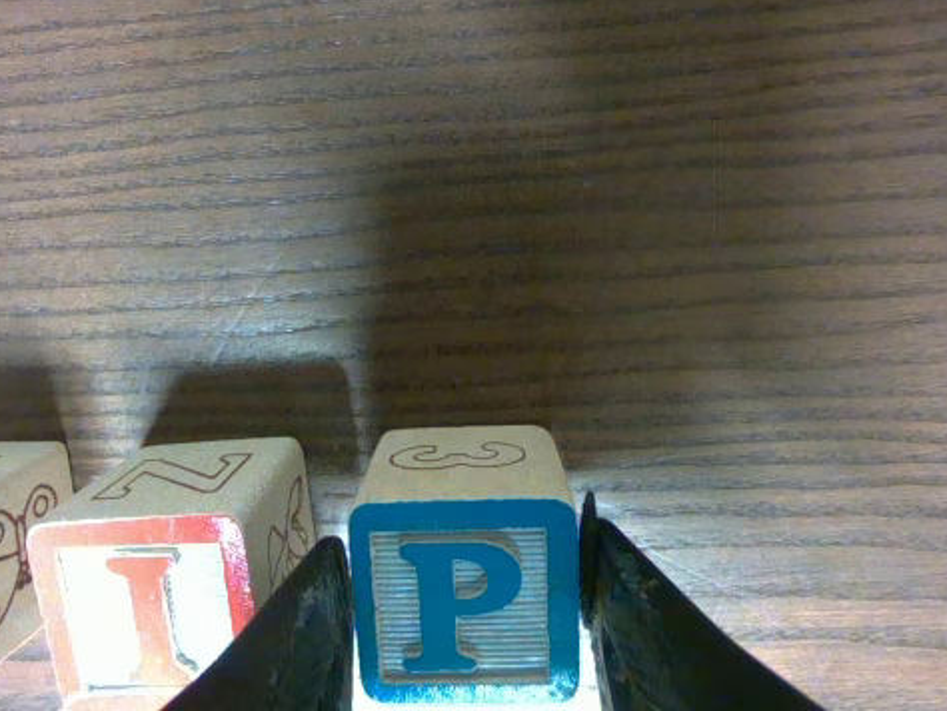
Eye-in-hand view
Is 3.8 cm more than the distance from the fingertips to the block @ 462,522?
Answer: yes
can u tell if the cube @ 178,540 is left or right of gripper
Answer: Left, that's it.
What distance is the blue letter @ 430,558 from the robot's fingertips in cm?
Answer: Approximately 1.5 cm.
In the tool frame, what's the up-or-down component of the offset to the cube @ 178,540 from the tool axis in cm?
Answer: Around 1.3 cm up, I think.
